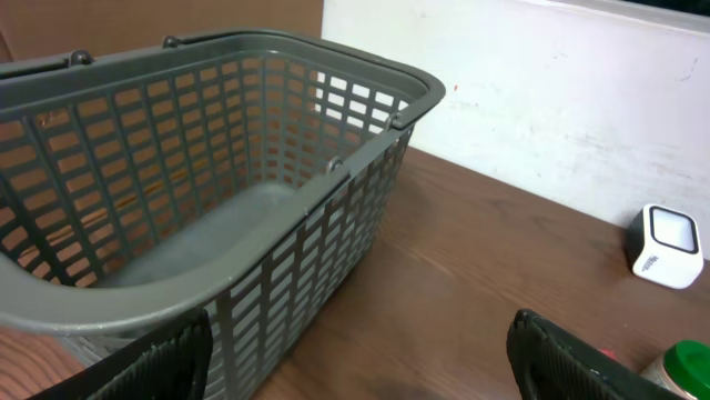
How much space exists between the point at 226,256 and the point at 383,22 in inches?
29.43

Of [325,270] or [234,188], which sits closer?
[325,270]

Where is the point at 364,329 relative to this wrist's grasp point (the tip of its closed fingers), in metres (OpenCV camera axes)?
(0.010, 0.132, 0.370)

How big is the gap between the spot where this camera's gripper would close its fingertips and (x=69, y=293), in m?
0.13

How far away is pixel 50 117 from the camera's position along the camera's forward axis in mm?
319

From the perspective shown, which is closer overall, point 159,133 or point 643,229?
point 159,133

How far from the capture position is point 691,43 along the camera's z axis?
0.57 metres

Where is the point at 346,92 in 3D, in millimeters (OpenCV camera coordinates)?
(-15, -146, 487)

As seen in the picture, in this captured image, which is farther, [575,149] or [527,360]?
[575,149]

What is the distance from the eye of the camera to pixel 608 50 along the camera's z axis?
2.024 feet

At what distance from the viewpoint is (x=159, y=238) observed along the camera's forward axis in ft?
1.53

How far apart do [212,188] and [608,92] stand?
698mm

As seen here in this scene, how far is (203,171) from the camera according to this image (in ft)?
1.64

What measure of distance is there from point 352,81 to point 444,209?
0.33m

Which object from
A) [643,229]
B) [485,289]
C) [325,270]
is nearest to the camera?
[325,270]

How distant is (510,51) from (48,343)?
830mm

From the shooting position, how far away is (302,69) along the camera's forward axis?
0.52 m

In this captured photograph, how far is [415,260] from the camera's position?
22.70 inches

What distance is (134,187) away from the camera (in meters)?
0.41

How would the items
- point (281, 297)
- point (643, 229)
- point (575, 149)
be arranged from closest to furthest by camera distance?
point (281, 297)
point (643, 229)
point (575, 149)

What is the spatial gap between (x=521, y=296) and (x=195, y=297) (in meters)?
0.52

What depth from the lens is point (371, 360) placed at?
433 mm

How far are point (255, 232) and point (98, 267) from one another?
33.3 cm

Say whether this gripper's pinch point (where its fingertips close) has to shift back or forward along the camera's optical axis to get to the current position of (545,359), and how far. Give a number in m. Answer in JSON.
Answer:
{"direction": "back", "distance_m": 0.018}

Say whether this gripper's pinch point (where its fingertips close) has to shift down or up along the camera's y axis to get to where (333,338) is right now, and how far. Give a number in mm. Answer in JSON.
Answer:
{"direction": "down", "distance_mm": 138}

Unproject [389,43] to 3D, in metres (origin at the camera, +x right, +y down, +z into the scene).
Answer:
(0.072, -0.347, 0.795)

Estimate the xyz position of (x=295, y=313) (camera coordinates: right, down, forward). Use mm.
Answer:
(-59, 108, 343)
